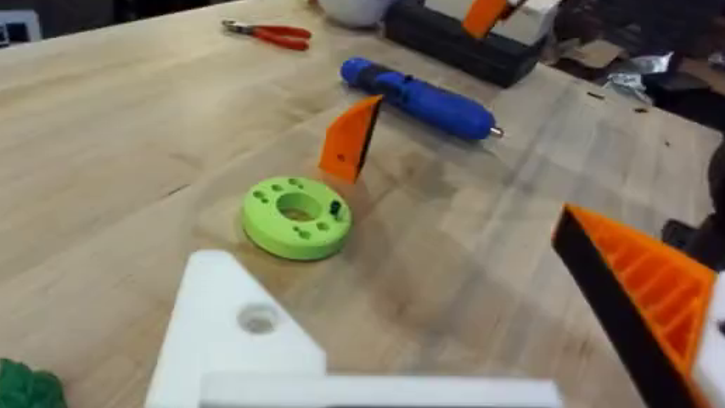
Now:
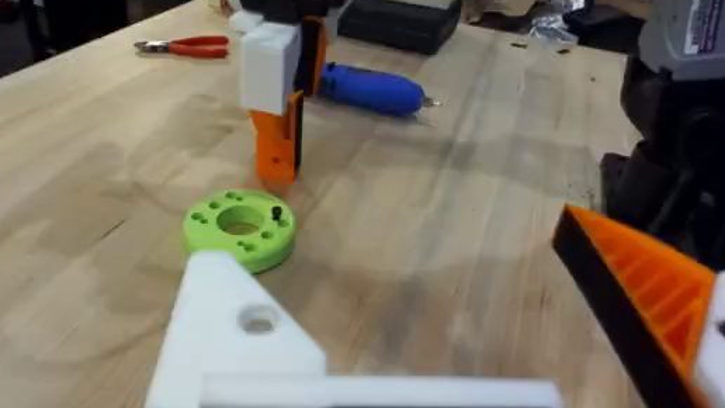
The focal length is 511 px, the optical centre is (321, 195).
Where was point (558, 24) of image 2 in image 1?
[635, 84]
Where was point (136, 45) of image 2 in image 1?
[223, 23]
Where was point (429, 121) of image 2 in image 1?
[494, 151]
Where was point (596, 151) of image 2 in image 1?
[660, 215]
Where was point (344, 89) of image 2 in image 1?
[417, 103]
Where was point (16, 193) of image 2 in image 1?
[94, 138]
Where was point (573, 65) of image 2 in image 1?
[649, 125]
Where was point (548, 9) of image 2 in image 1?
[628, 66]
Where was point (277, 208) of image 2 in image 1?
[336, 203]
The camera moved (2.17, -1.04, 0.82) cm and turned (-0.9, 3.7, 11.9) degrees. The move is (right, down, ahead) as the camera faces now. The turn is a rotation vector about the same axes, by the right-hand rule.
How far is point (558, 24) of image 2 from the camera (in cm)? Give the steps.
In image 1: (635, 84)
Lens distortion: small
Corrected for the turn = (635, 84) rotated by (0.9, -3.7, -11.9) degrees = (564, 22)
Shift in x = 564 − 558 = 6 px, too small to triangulate
Depth by eye ≈ 138.0 cm
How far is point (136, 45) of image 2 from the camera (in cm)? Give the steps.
In image 1: (223, 23)
Lens distortion: small
Corrected for the turn = (223, 23) rotated by (0.9, -3.7, -11.9) degrees = (153, 39)
Shift in x = 153 − 136 = 17 px
Pixels from centre = 153 − 321 = -168 px
Depth = (focal length × move right − pixels from centre × move ahead) ÷ shift = (511 × 2.17 − (-168) × 0.82) ÷ 17 = (1108.87 − (-137.76)) ÷ 17 = 1246.63 ÷ 17 = 73.3 cm
